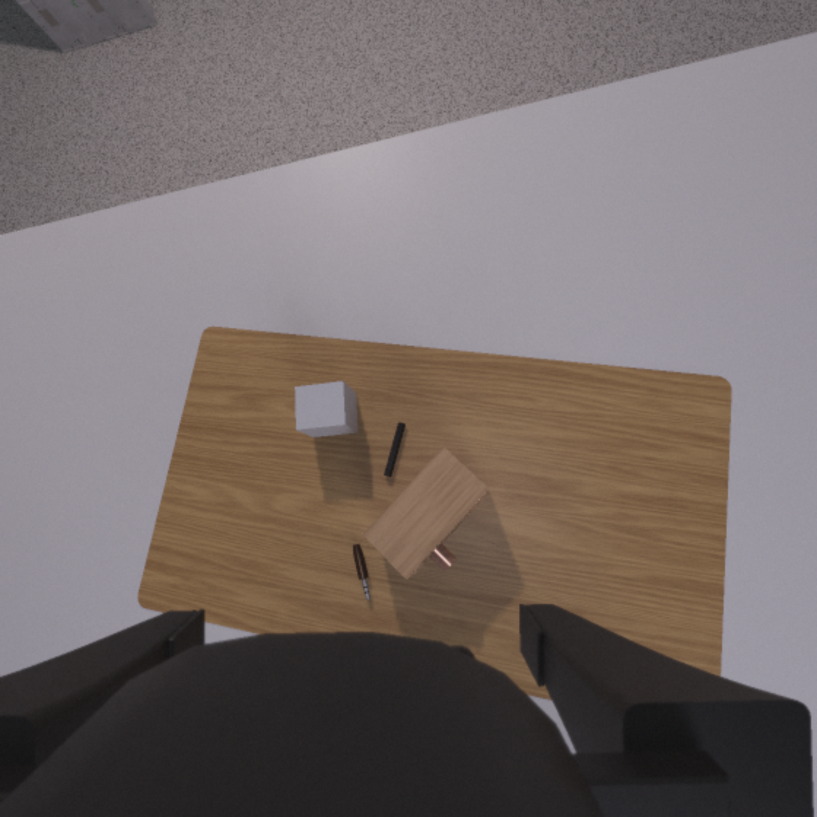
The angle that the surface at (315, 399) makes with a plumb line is 90°.
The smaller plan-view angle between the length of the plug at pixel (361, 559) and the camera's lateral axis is 75°.
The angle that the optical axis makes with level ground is 75°.
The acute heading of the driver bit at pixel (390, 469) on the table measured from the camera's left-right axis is 75°.
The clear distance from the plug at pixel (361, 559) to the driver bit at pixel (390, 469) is 51 mm.
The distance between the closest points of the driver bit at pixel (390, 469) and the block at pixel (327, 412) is 28 mm.
